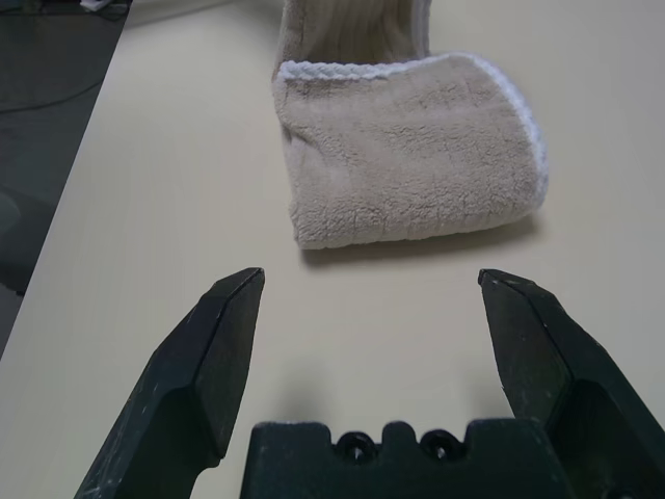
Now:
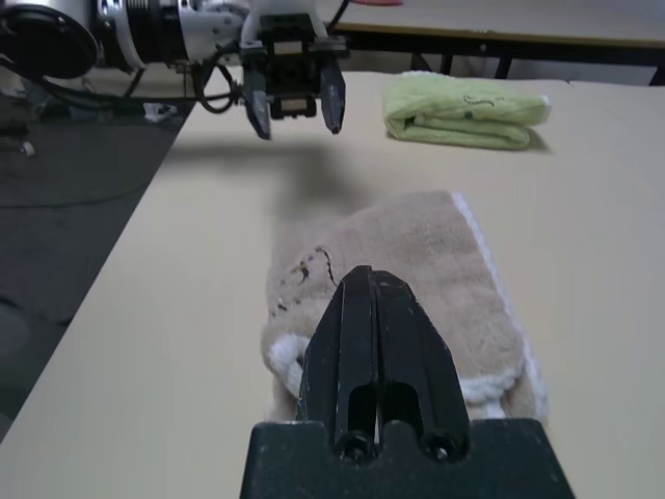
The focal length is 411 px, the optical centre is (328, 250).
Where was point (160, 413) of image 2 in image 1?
[196, 227]
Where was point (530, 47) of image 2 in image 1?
out of view
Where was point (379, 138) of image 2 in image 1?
out of view
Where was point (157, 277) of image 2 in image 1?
[162, 119]
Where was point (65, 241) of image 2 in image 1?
[22, 150]
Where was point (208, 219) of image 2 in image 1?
[201, 67]
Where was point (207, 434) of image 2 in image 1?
[244, 239]
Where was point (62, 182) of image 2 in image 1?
[1, 84]
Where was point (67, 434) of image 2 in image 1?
[113, 247]
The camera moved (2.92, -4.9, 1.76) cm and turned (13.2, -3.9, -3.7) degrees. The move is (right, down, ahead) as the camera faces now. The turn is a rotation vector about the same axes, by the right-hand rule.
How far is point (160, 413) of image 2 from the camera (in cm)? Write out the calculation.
Match in image 1: (196, 227)
Lens distortion: small
With the camera's turn undone = (196, 227) rotated by (-13.2, 3.9, 3.7) degrees = (224, 314)
Disparity in y = 314 - 413 = -99 px
Pixels from centre = 314 - 250 = 64 px
Depth = (focal length * move down - pixels from centre * move ahead) / disparity = (411 * (-4.9) - 64 * 1.76) / (-99) = (-2013.9 - 112.64) / (-99) = -2126.54 / (-99) = 21.5 cm
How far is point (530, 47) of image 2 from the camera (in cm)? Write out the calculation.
Match in image 1: out of view, so can't triangulate
Estimated depth: about 105.3 cm
